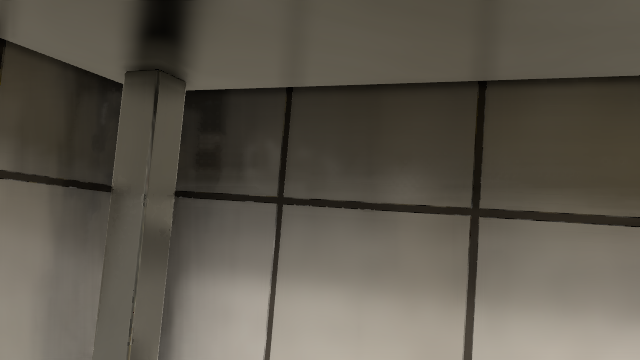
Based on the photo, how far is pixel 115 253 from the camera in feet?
1.337

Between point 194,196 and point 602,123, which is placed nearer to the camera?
point 602,123

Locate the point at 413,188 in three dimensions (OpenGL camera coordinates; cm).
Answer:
(6.7, -0.6, -39.4)

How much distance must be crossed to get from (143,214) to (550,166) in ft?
0.935

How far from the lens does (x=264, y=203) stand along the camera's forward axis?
44.0cm

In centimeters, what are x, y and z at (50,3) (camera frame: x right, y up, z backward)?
(-14.6, 9.6, -29.9)

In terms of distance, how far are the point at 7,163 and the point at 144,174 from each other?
9.1 cm

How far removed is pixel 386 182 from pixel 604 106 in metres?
0.150

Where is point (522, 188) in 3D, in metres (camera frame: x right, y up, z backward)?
(0.134, -0.006, -0.365)

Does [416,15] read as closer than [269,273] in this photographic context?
Yes

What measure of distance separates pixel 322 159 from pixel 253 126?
6.9 centimetres

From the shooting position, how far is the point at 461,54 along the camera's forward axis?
32.7 centimetres

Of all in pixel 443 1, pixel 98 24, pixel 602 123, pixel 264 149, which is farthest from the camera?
pixel 264 149

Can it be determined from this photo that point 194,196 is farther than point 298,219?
Yes

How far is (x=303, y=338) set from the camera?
41.4 centimetres

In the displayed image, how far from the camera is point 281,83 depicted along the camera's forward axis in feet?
1.403

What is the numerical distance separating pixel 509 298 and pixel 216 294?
227 mm

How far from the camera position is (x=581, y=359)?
34.0cm

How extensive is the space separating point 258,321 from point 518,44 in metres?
0.275

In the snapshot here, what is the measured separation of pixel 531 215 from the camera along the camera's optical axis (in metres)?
0.362

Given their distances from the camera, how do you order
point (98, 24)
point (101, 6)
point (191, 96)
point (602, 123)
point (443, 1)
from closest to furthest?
1. point (443, 1)
2. point (101, 6)
3. point (98, 24)
4. point (602, 123)
5. point (191, 96)

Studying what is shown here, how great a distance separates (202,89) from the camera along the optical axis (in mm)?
468

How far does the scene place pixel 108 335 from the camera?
15.81 inches
